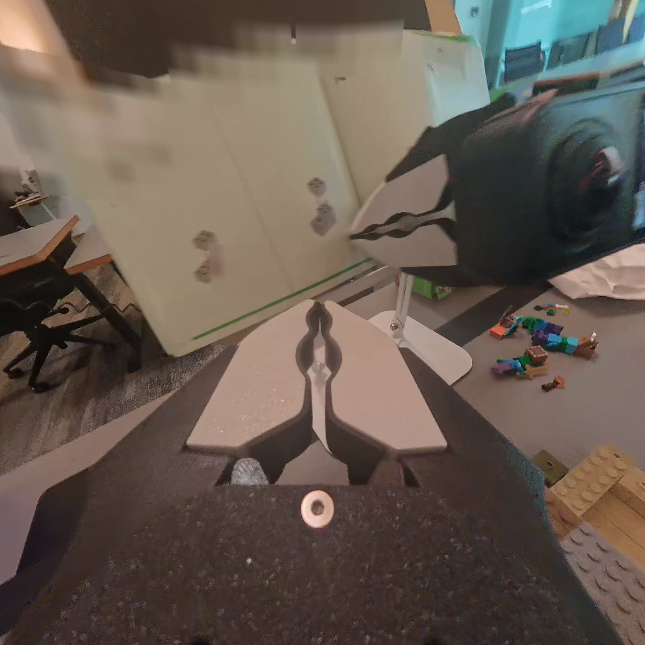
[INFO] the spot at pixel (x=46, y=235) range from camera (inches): 51.4
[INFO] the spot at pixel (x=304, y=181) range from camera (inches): 8.3
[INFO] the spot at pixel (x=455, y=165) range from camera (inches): 3.5
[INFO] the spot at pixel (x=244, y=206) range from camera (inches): 8.0
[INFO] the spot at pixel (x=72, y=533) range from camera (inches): 11.5
